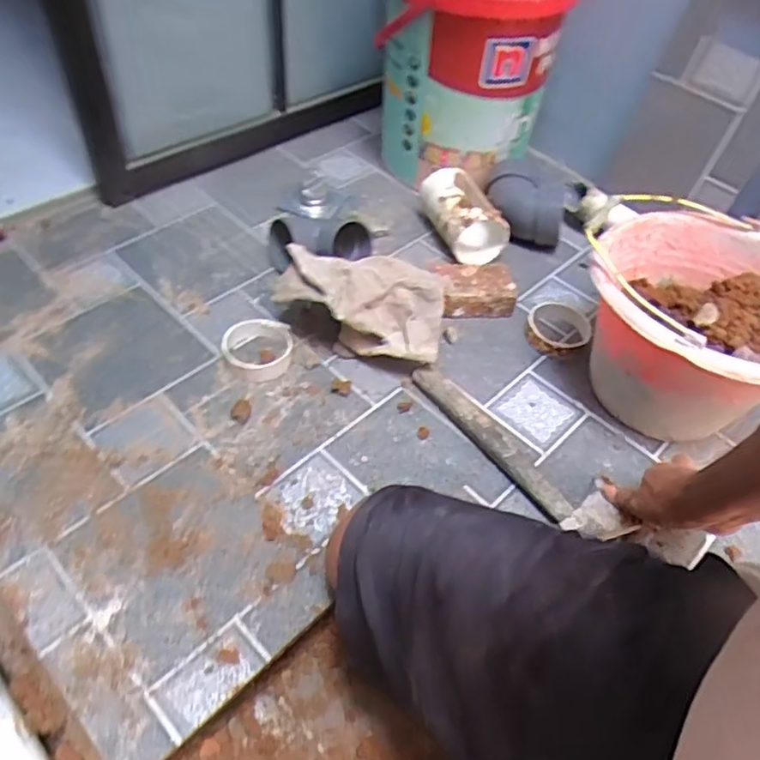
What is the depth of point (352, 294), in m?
0.781
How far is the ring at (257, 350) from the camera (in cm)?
84.7
